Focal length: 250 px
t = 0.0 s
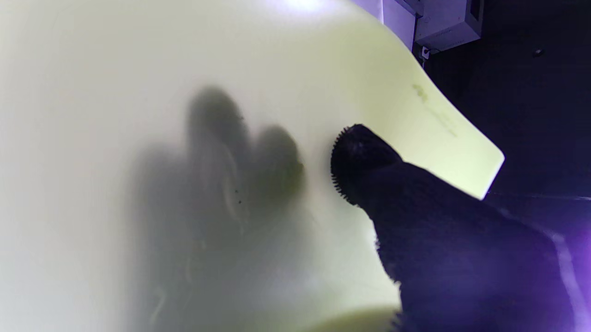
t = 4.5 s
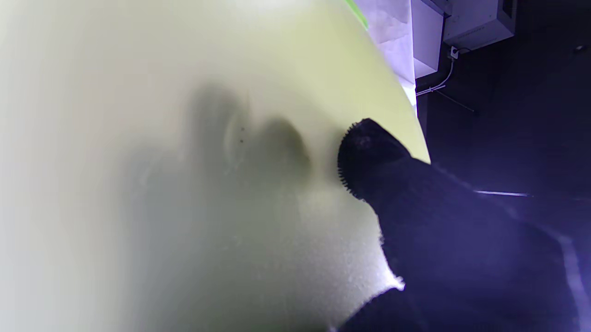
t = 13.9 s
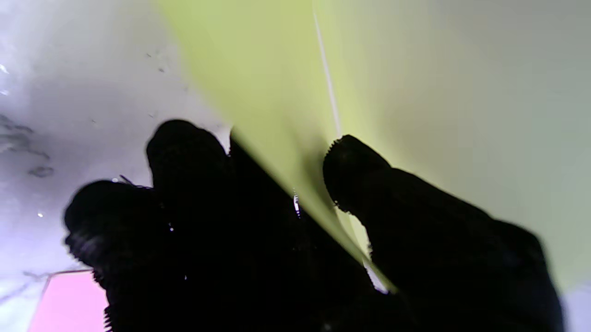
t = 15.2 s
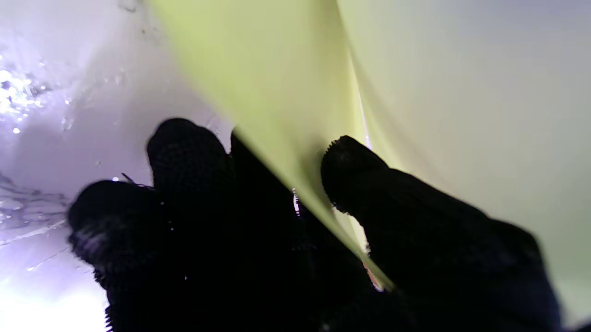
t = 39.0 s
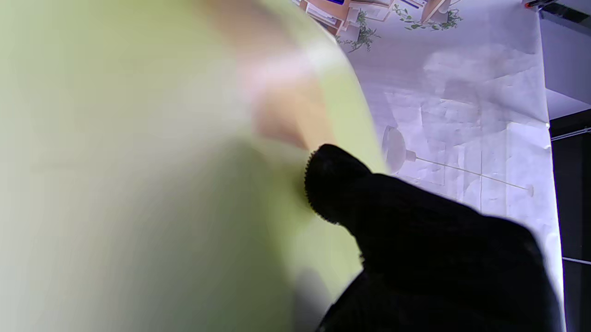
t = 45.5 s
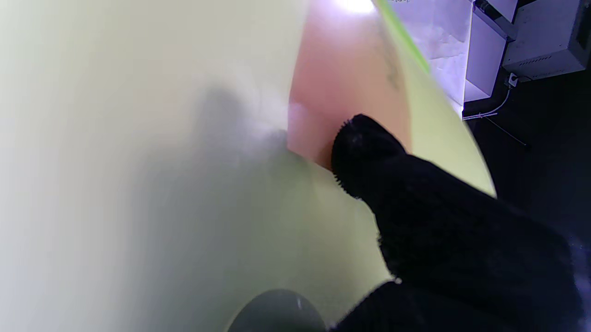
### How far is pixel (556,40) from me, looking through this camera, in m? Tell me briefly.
Approximately 1.52 m.

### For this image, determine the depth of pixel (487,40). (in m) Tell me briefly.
1.80 m, roughly.

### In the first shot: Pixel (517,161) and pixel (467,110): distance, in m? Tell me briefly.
About 0.60 m, straight-line.

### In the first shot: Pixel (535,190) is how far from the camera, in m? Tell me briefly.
1.67 m from the camera.

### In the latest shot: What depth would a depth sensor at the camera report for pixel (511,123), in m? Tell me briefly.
1.98 m or so.

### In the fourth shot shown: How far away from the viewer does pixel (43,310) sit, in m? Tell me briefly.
Estimated at 0.10 m.

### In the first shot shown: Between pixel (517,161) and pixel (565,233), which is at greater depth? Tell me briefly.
Pixel (517,161) is further.

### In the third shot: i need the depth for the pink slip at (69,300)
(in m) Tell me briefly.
I'd estimate 0.13 m.

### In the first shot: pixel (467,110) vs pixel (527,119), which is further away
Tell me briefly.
I think pixel (467,110).

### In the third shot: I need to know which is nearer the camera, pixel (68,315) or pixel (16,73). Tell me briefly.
Pixel (16,73) is nearer the lens.

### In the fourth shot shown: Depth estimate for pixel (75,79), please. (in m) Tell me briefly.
0.09 m.

